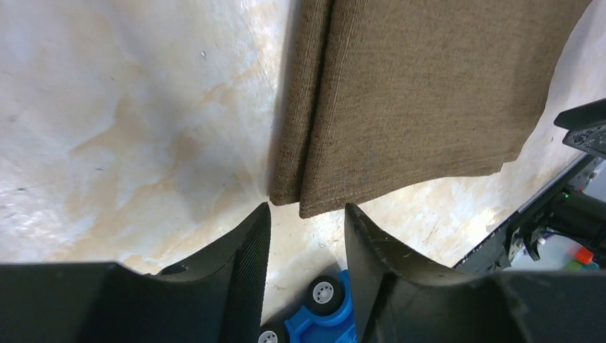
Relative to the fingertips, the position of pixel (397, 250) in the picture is lower.
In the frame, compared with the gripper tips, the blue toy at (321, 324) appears lower.
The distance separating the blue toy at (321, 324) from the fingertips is 9.7 cm.
